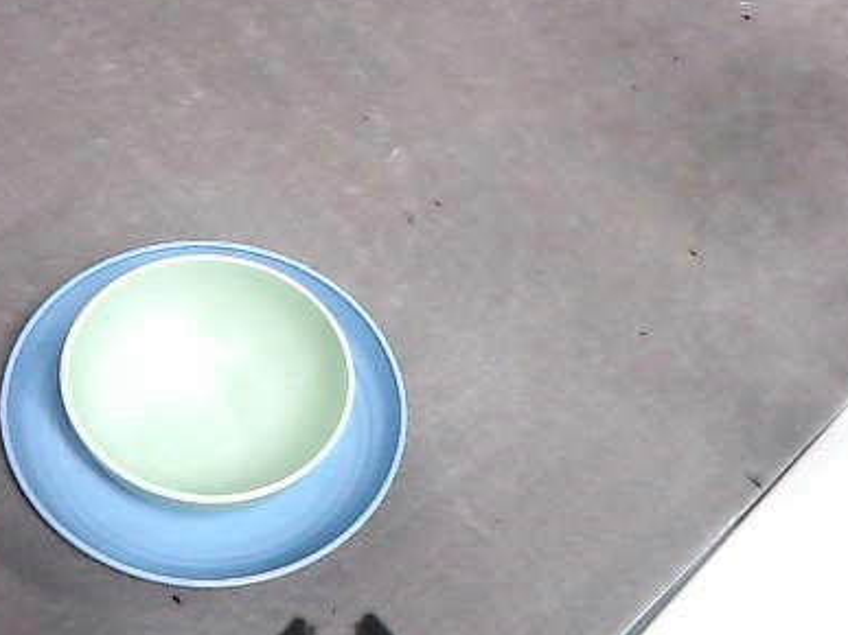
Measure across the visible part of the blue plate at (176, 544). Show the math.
Actual size ≈ 20.4 cm
Edge pixels: (1, 414), (406, 414)
Size in pixels = 406 - 1 = 405 px
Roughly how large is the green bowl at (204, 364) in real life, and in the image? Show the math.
Actual size ≈ 14.7 cm
Edge pixels: (60, 378), (353, 378)
Size in pixels = 353 - 60 = 293 px
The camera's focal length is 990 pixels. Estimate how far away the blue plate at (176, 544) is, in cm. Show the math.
Distance = focal length × actual size / size in pixels = 990 × 20.4 / 405 = 49.9 cm
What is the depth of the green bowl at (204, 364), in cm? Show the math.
Distance = focal length × actual size / size in pixels = 990 × 14.7 / 293 = 49.7 cm
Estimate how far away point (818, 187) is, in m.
0.681
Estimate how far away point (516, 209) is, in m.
0.628
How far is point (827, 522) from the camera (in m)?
0.540
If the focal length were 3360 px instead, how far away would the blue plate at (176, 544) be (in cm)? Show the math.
Distance = focal length × actual size / size in pixels = 3360 × 20.4 / 405 = 169.2 cm
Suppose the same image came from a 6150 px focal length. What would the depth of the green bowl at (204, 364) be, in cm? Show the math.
Distance = focal length × actual size / size in pixels = 6150 × 14.7 / 293 = 308.5 cm
